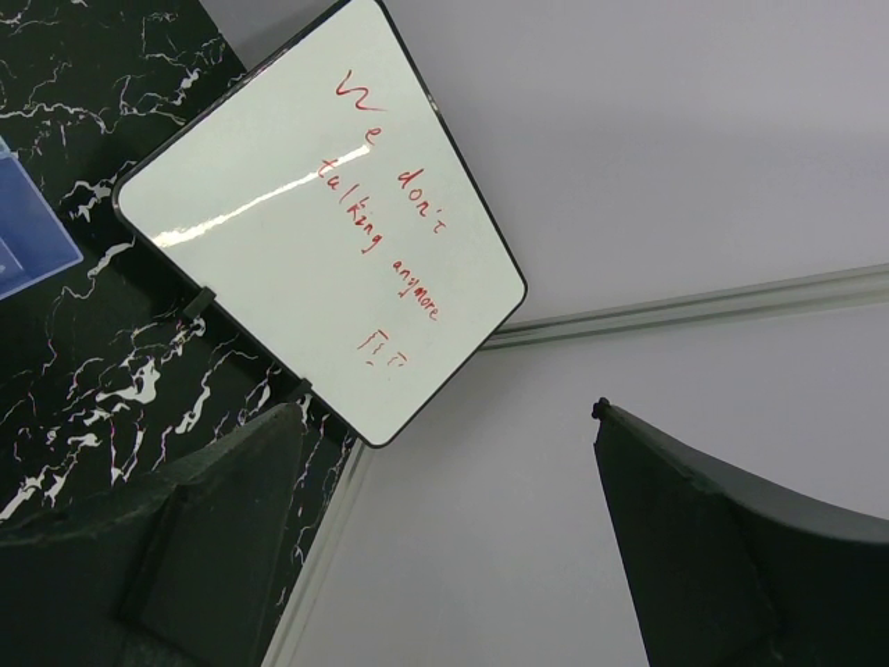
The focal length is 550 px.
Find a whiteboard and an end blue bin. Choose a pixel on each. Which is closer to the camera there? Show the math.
Whiteboard: pixel (320, 200), depth ≈ 52.5 cm
End blue bin: pixel (38, 249), depth ≈ 37.5 cm
Comparison: 37.5 < 52.5
Closer to the camera: end blue bin
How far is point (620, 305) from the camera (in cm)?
73.2
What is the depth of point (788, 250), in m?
0.614
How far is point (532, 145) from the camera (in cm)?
59.8
